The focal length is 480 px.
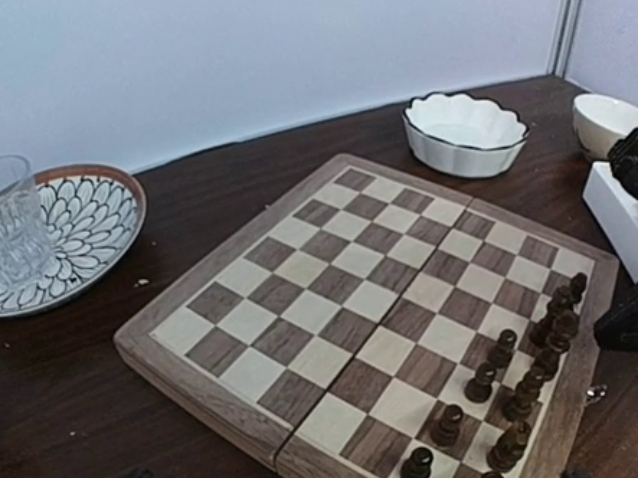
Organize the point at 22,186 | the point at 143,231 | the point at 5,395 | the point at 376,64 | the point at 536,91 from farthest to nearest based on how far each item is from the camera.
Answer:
the point at 536,91, the point at 376,64, the point at 143,231, the point at 22,186, the point at 5,395

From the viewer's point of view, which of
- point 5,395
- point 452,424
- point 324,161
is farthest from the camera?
point 324,161

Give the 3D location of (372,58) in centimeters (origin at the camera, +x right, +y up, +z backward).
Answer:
(6.9, 24.3, -61.7)

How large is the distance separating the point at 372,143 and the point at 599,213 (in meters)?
0.27

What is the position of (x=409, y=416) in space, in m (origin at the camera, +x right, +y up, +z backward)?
(0.051, -0.101, -0.259)

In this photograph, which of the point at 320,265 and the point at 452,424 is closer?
the point at 452,424

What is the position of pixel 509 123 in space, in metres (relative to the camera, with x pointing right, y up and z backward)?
(0.220, 0.137, -0.525)

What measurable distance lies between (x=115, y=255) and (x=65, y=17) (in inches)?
9.89

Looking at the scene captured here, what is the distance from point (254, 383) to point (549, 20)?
0.80 meters

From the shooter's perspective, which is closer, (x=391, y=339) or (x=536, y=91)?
(x=391, y=339)

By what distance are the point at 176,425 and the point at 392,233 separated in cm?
21.7

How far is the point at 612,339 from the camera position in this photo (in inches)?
9.57

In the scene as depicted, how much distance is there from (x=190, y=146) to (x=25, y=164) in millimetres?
238

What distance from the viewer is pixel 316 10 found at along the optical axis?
54.1 cm

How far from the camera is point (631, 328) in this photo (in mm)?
232

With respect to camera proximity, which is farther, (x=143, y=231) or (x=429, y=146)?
(x=429, y=146)

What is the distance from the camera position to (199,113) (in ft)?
1.79

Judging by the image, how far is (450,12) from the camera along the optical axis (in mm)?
632

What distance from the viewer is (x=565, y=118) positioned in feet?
2.05

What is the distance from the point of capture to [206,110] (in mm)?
548

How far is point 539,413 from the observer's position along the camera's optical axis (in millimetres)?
256

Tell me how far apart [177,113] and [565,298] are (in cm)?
44.6

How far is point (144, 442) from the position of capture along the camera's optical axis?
27.3 cm
